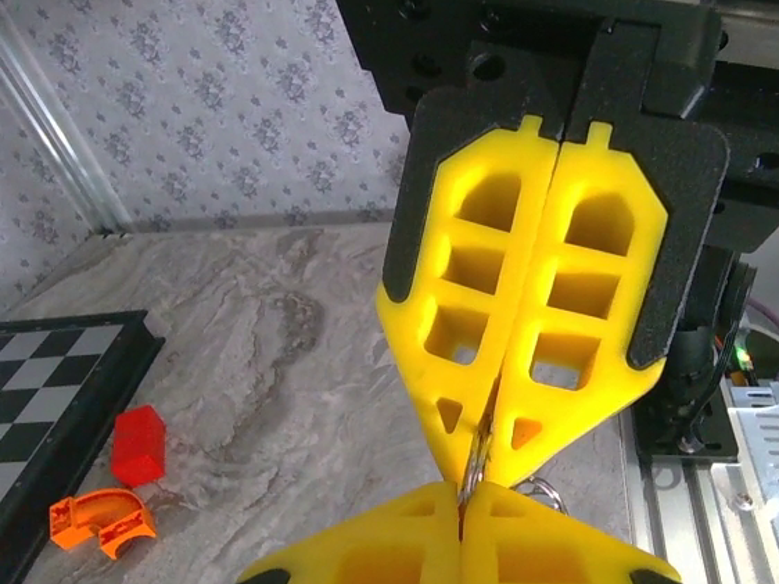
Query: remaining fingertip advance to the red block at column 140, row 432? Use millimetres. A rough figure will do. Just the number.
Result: 289
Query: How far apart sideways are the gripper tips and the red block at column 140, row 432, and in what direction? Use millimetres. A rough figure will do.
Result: left 262
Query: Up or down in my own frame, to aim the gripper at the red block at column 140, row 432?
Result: down
